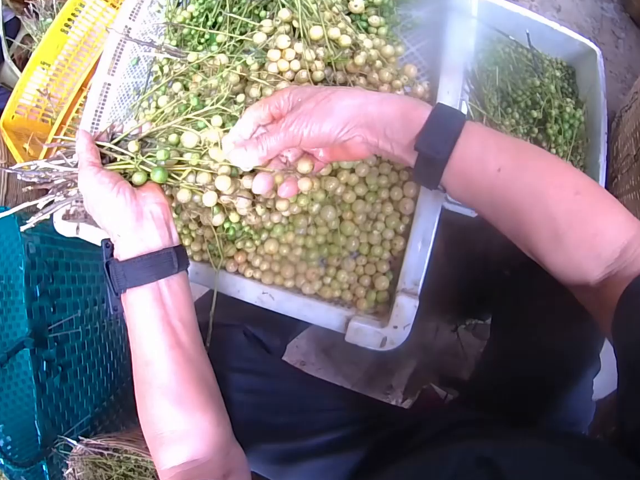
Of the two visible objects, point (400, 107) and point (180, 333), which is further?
point (180, 333)

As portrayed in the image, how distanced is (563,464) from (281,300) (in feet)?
1.355

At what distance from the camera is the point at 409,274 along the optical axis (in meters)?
0.339

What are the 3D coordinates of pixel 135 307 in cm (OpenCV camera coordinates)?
(-14.5, 5.2, 23.7)

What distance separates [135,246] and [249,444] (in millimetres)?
216

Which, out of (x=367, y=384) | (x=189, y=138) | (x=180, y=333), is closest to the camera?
(x=180, y=333)

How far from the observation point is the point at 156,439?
23.0 centimetres

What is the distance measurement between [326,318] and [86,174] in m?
0.276

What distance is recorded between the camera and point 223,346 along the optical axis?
337 millimetres

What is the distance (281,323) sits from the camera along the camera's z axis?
1.532ft

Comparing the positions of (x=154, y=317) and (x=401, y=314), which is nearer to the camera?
(x=154, y=317)

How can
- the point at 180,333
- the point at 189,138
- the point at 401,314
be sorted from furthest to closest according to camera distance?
the point at 401,314
the point at 189,138
the point at 180,333

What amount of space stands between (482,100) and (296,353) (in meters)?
0.625

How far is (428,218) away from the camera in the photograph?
33.2 centimetres

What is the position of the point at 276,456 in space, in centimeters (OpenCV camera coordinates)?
(-4.3, 22.0, 29.7)

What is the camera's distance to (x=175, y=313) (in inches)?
9.90

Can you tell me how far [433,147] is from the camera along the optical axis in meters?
0.216

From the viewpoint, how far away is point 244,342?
360 mm

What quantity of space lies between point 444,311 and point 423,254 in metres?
0.378

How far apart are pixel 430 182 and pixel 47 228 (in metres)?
0.558

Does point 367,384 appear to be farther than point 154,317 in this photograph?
Yes

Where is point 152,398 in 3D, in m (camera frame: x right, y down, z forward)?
(-0.138, 0.129, 0.236)

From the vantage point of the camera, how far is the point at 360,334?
12.93 inches
